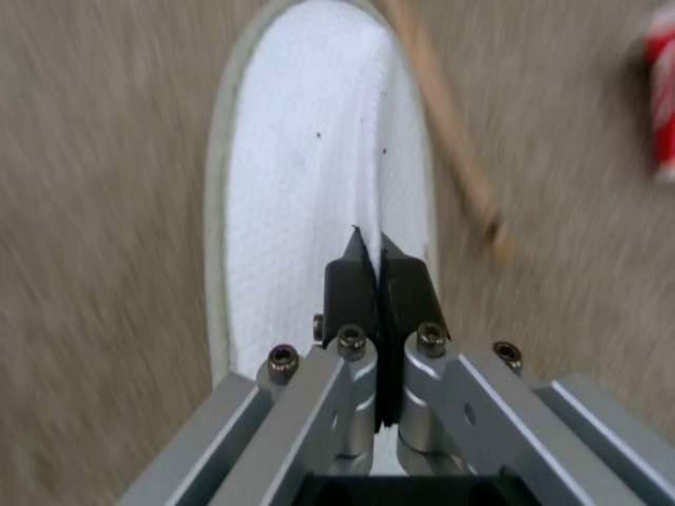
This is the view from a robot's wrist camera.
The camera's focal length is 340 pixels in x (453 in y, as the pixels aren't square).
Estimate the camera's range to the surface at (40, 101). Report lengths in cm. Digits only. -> 12.5
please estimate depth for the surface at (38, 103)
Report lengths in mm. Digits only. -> 124
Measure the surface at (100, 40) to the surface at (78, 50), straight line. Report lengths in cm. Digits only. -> 0.9
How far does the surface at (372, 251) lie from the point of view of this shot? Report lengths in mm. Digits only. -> 129
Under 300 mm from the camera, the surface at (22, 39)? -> yes
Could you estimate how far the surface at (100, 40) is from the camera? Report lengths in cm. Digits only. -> 13.5
